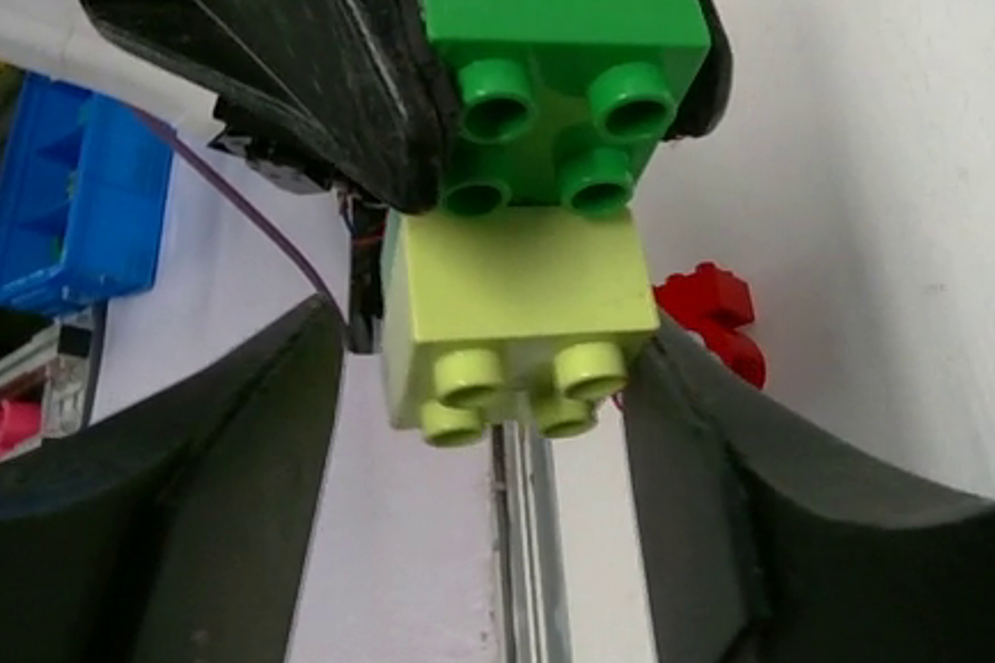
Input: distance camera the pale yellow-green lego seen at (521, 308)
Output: 111 millimetres
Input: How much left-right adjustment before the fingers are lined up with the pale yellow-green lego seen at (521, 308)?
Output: 7 millimetres to the right
